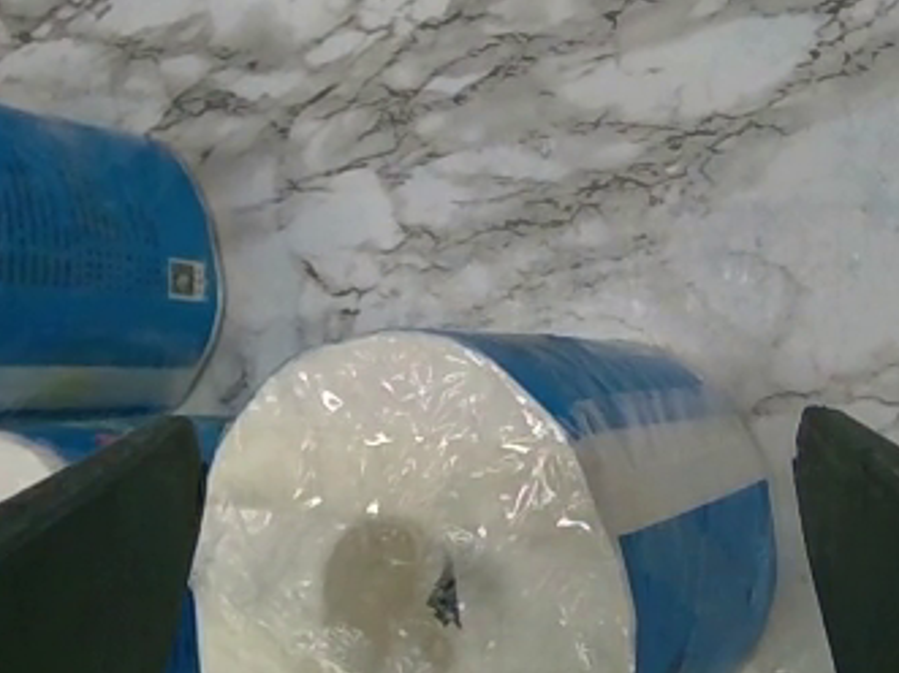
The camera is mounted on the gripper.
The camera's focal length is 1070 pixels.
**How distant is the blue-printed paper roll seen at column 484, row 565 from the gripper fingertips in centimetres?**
~6.1 centimetres

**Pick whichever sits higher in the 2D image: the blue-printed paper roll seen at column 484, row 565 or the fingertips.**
the fingertips

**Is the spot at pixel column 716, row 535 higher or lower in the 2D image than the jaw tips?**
lower

